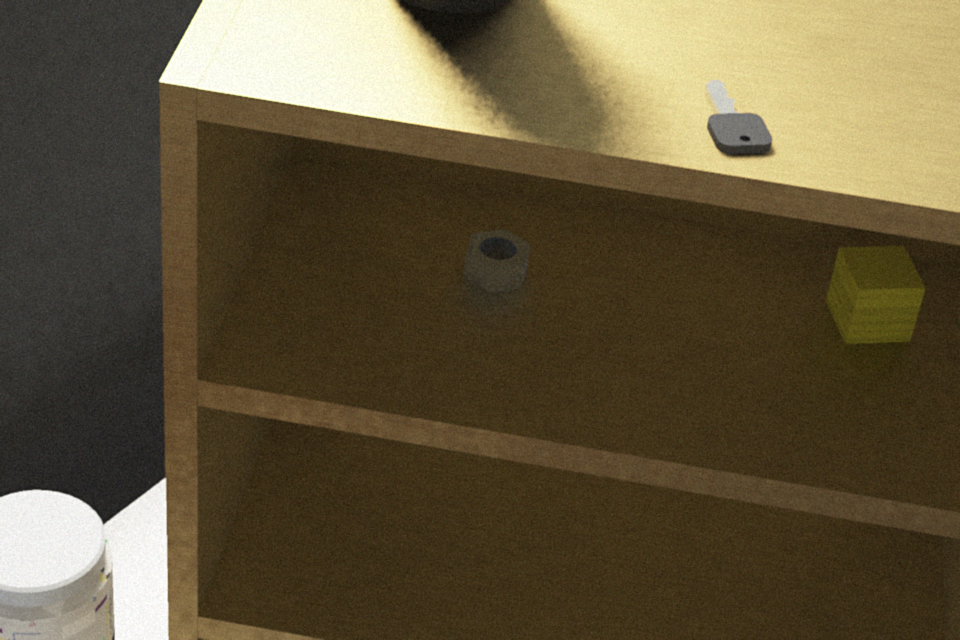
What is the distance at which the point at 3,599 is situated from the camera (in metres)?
1.110

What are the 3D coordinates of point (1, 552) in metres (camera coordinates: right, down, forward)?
(-0.262, 0.127, 1.123)

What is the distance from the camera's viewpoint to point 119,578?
132.3 cm

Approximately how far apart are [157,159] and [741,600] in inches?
25.02

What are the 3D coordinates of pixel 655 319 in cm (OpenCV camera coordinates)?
(7.6, 0.0, 88.3)

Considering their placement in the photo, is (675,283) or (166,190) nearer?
(166,190)

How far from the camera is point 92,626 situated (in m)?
1.143

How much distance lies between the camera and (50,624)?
1119mm

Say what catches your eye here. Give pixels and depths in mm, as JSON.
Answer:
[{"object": "cube", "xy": [875, 294], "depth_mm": 866}]

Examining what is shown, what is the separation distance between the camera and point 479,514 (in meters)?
0.979

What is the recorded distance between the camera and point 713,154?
0.735 metres

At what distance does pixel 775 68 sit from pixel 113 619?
22.50 inches

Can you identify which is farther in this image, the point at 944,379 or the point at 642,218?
the point at 642,218

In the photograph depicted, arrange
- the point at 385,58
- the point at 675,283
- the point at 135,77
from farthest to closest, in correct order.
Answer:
the point at 135,77, the point at 675,283, the point at 385,58

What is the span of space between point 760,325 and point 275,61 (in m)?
0.254

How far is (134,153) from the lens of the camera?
1.400 meters

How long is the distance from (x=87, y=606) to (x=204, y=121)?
45.0cm

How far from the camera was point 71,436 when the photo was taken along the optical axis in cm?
148.5
